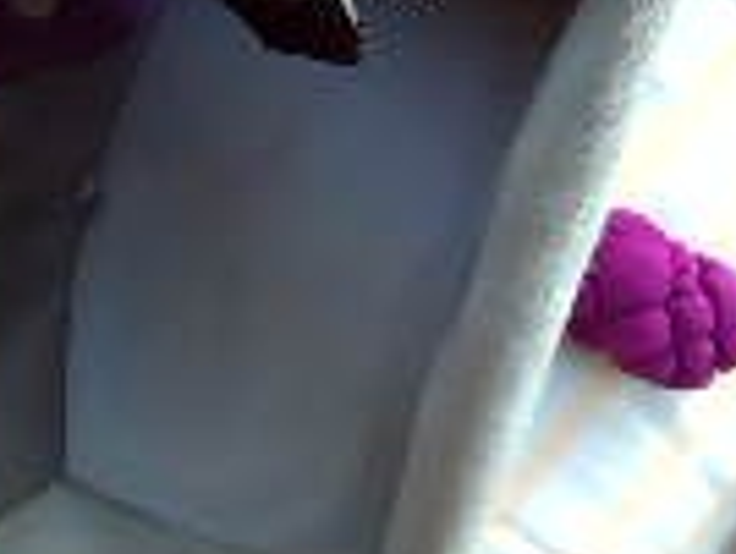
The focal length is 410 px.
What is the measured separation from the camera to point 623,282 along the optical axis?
12.5 cm

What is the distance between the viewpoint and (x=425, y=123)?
0.620 feet

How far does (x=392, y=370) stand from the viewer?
0.191 meters

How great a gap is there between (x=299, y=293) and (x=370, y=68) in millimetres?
106

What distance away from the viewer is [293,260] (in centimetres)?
20.0

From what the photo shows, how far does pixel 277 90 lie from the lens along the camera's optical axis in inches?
7.98

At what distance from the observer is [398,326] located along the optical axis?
19.1 cm

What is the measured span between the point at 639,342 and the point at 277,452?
173mm

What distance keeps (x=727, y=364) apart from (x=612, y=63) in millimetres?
171

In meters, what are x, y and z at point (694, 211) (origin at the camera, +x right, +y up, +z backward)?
(0.163, 0.043, -0.171)

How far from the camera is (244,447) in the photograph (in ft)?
0.672

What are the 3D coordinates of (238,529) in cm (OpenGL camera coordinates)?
(-8.0, -12.5, -20.7)

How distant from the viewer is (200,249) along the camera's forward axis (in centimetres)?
21.0

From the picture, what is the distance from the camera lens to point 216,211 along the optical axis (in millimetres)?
209

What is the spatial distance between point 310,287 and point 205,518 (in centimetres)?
13.7

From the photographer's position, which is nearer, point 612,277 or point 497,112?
point 612,277

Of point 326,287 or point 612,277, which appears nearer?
point 612,277

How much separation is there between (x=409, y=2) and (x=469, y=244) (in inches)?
4.80

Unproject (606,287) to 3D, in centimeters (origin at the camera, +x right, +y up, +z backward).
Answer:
(8.1, -0.2, -12.9)

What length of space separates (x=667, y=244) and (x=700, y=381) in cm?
6.6

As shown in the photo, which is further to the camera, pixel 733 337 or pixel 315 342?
pixel 315 342
